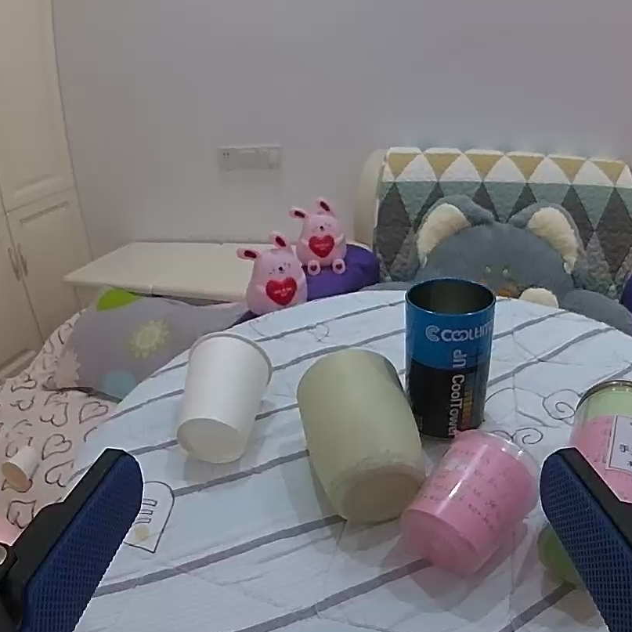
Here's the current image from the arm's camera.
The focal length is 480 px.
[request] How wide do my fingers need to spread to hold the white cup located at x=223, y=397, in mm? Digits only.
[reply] 61
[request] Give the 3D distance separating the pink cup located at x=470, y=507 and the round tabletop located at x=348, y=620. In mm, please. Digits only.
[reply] 92
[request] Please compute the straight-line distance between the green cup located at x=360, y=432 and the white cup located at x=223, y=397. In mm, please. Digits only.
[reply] 115
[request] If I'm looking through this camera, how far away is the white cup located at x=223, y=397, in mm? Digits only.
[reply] 347
